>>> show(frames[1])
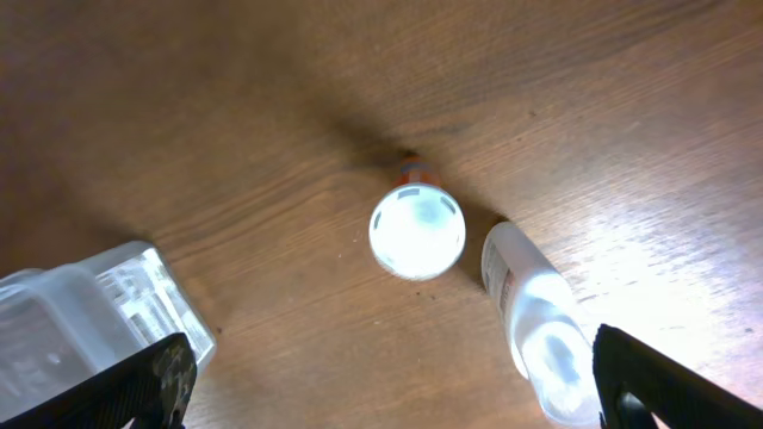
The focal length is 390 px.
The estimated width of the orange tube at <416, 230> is 3 centimeters.
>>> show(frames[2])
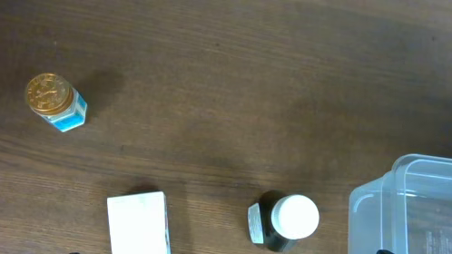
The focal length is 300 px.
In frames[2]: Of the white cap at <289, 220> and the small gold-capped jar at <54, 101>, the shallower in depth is the white cap.
